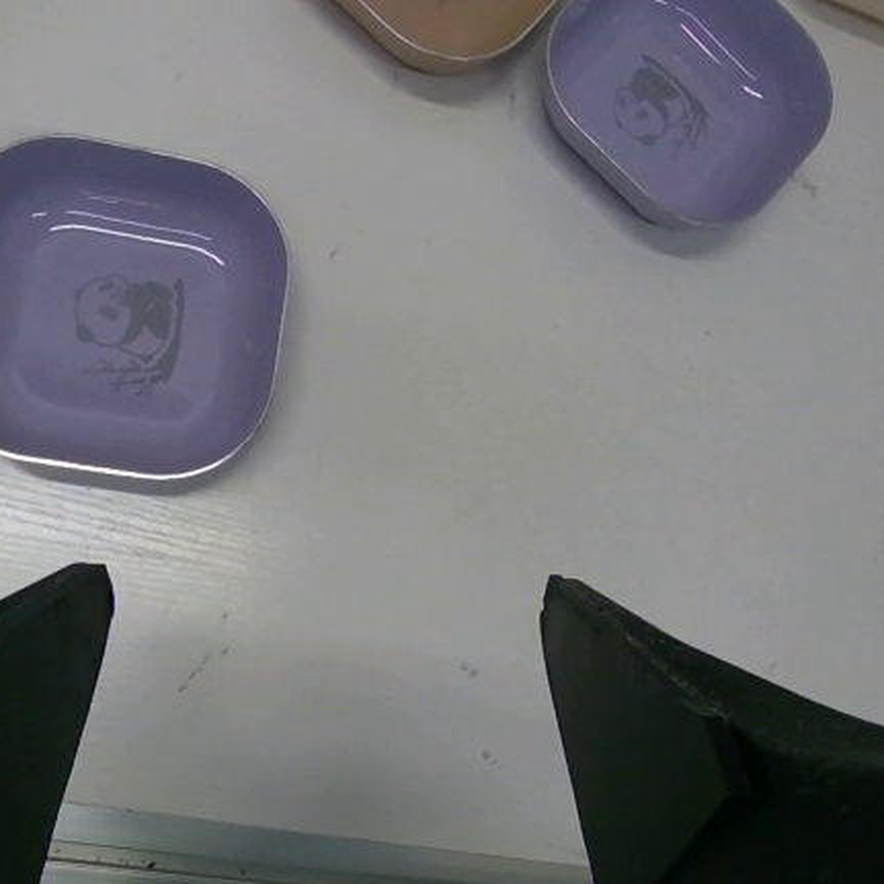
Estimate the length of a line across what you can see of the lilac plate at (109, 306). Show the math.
True size ~ 14.3 cm
Edges: (79, 469), (137, 150)
Size in the image = sqrt((137 - 79)**2 + (469 - 150)**2) = 324 px
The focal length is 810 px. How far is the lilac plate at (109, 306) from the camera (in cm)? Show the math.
Depth = focal length * true size / size in the image = 810 * 14.3 / 324 = 35.8 cm
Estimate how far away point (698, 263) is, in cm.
43.2
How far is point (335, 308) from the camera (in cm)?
38.9
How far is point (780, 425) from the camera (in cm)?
42.9
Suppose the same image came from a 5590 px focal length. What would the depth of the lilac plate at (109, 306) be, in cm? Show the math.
Depth = focal length * true size / size in the image = 5590 * 14.3 / 324 = 246.7 cm
